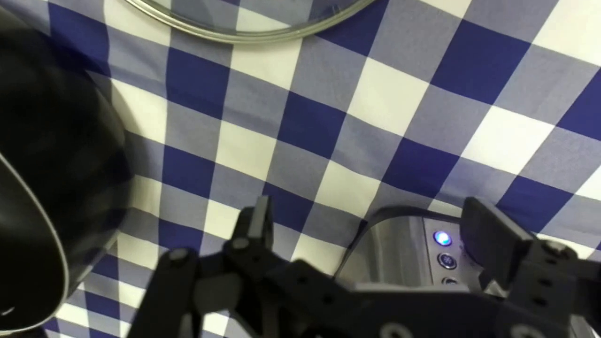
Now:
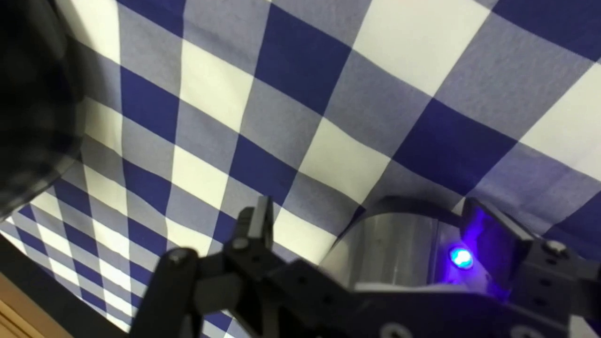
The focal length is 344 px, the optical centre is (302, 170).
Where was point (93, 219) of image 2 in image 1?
[119, 282]
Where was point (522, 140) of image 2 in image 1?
[462, 155]
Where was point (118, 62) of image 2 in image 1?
[163, 142]
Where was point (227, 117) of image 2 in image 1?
[255, 171]
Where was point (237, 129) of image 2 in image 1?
[264, 178]
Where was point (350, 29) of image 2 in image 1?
[344, 102]
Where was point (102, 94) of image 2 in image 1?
[144, 169]
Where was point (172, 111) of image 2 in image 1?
[208, 173]
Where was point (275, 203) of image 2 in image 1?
[295, 231]
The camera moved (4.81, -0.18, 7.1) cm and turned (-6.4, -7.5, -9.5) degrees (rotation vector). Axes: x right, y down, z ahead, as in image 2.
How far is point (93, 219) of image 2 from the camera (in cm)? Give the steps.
In image 1: (119, 282)
Lens distortion: small
Corrected for the turn = (119, 282) rotated by (6.4, 7.5, 9.5) degrees = (165, 210)
Disparity in x = 165 - 93 = 72 px
Pixels from centre = 165 - 302 = -137 px
Depth = (focal length × move right - pixels from centre × move ahead) / disparity = (344 × 4.81 - (-137) × 7.1) / 72 = (1654.64 - (-972.7)) / 72 = 2627.34 / 72 = 36.5 cm
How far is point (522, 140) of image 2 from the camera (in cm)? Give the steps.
In image 1: (462, 155)
Lens distortion: small
Corrected for the turn = (462, 155) rotated by (6.4, 7.5, 9.5) degrees = (526, 147)
Disparity in y = 147 - 140 = 7 px, too small to triangulate
Depth ≈ 15.9 cm
